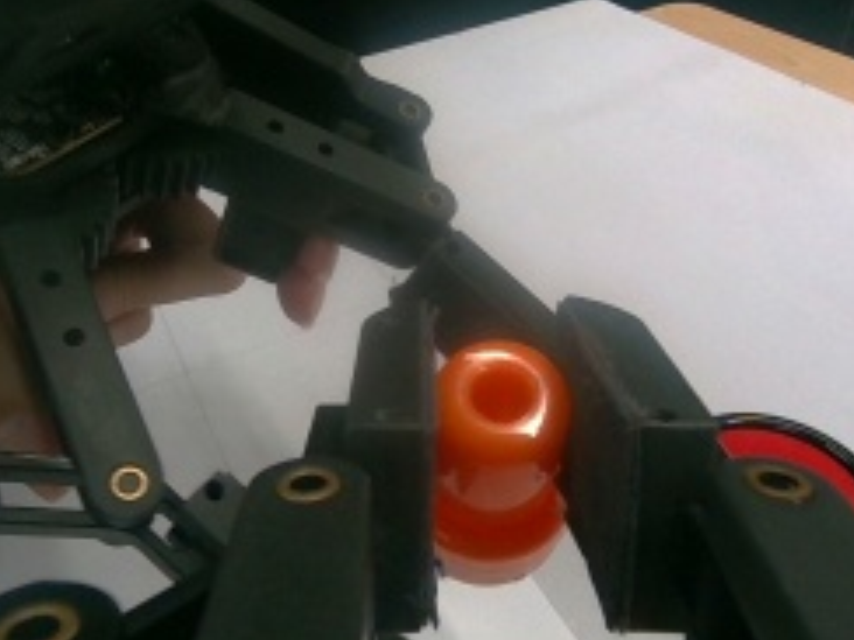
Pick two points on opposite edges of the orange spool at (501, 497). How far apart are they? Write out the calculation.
Physical size ~ 3.2 cm
Edges: (499, 583), (505, 341)
Size in the image = sqrt((505 - 499)**2 + (583 - 341)**2) = 242 px
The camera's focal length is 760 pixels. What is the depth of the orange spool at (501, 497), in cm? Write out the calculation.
Depth = focal length * physical size / size in the image = 760 * 3.2 / 242 = 10.0 cm
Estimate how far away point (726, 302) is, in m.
0.31
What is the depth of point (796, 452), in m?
0.23
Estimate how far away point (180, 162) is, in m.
0.14
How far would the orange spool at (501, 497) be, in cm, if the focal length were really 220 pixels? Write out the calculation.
Depth = focal length * physical size / size in the image = 220 * 3.2 / 242 = 2.9 cm
